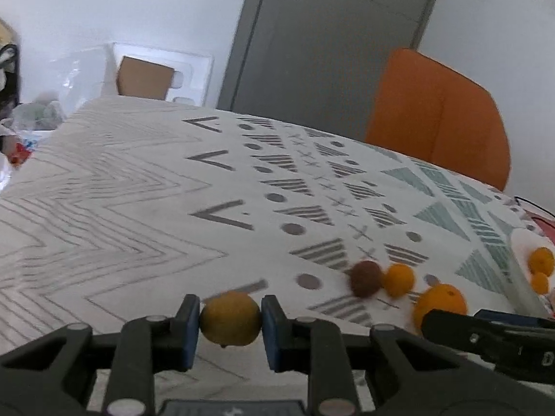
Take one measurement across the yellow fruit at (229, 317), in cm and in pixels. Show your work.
True size ≈ 2.1 cm
Edge pixels: (229, 292), (231, 345)
Apparent size = √((231 - 229)² + (345 - 292)²) = 53 px
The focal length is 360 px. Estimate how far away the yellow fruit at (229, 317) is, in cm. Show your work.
Depth = focal length × true size / apparent size = 360 × 2.1 / 53 = 14.3 cm
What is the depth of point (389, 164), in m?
0.439
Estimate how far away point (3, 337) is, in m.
0.144
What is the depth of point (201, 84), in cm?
153.2
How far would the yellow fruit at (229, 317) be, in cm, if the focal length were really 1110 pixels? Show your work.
Depth = focal length × true size / apparent size = 1110 × 2.1 / 53 = 44.0 cm
